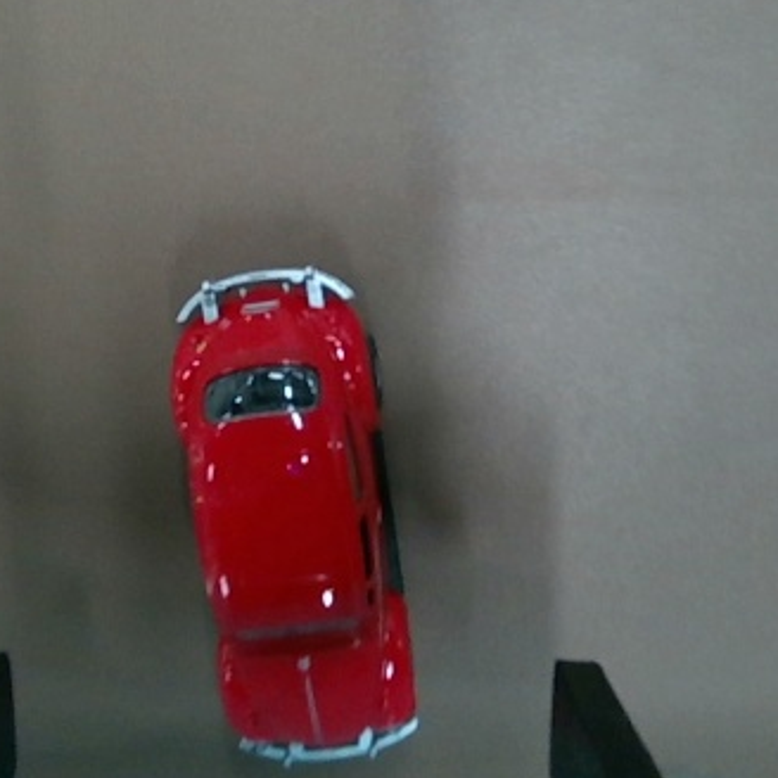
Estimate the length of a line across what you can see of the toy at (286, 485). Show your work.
Physical size: about 11.3 cm
Endpoints: (261, 271), (320, 761)
Size in the image = sqrt((320 - 261)^2 + (761 - 271)^2) = 494 px
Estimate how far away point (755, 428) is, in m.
0.217
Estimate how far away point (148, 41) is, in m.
0.212
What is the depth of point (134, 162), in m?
0.216
